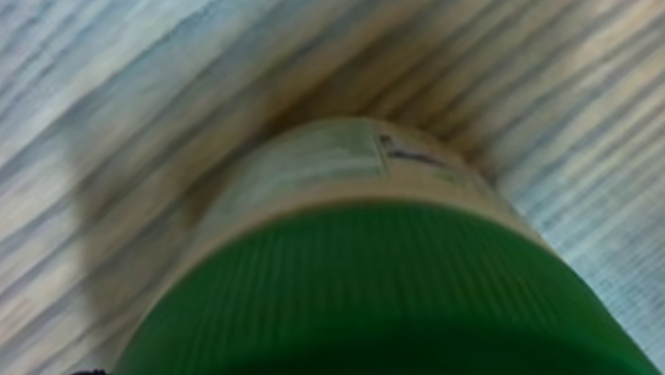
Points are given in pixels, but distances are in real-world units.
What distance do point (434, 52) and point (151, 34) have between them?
58mm

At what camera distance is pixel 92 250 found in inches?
5.19

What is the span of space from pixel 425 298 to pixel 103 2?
0.093 meters

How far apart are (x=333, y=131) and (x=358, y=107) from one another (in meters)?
0.013

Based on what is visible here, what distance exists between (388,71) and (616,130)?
0.178 feet

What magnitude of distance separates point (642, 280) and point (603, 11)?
6.7 centimetres

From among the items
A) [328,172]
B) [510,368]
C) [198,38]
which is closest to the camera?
[510,368]

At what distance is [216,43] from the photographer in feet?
0.393

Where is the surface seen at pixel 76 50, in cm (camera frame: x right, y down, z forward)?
(-5.0, -2.7, 12.0)

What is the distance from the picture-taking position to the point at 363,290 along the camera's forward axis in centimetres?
6.1

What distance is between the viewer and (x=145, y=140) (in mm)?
125

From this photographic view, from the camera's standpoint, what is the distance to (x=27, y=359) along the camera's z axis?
0.457 ft

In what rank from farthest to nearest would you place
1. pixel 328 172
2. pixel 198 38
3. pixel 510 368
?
pixel 198 38, pixel 328 172, pixel 510 368

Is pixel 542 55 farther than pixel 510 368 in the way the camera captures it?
Yes

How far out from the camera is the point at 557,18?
119 millimetres

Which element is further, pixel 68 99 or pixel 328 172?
pixel 68 99

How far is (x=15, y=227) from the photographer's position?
13.0 centimetres

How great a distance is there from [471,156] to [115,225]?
0.080 metres

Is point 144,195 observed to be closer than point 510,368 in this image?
No

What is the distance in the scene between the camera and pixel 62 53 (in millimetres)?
120

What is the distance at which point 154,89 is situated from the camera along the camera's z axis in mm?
122

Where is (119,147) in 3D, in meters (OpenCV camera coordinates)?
(-0.044, -0.008, 0.126)

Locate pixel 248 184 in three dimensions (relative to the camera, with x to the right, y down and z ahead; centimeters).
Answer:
(-1.5, 0.0, 10.4)
